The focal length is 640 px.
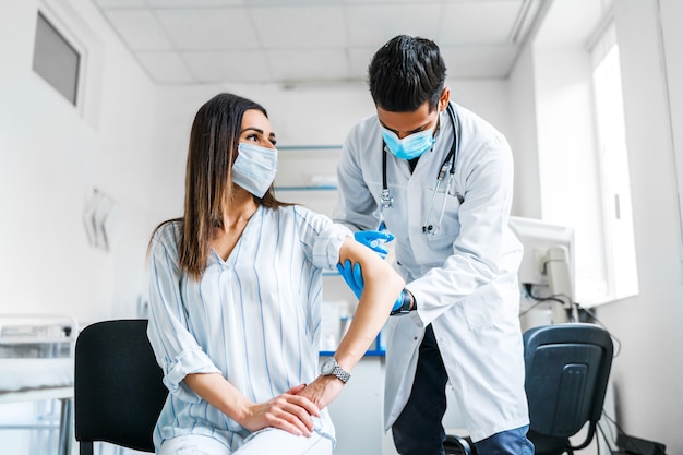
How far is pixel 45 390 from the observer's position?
188cm

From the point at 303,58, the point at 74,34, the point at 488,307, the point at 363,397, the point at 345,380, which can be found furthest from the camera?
the point at 303,58

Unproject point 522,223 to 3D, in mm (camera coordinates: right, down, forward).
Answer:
(764, -18, 2719)

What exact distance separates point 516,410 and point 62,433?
1310 mm

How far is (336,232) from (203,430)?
439 millimetres

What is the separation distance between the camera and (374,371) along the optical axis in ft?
7.61

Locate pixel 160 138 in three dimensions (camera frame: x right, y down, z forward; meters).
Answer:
(-1.32, -0.65, 4.69)

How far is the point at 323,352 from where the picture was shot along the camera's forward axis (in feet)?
8.18

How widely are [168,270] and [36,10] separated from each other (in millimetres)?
2471

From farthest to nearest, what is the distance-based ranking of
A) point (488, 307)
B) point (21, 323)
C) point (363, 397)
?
point (21, 323) > point (363, 397) > point (488, 307)

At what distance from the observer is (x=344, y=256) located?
124 cm

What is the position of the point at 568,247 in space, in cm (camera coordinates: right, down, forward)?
(96, 8, 270)

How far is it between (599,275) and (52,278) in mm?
2897

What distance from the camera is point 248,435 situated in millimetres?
1128

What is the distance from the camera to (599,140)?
12.2ft

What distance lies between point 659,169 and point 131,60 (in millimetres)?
3370

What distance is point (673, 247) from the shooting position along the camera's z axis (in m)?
2.12

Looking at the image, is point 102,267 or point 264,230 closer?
point 264,230

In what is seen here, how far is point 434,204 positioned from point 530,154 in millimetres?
2737

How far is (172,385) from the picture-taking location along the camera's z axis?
118 cm

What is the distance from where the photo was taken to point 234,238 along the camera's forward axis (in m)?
1.32

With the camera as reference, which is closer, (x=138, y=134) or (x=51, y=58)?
(x=51, y=58)

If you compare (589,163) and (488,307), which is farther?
(589,163)
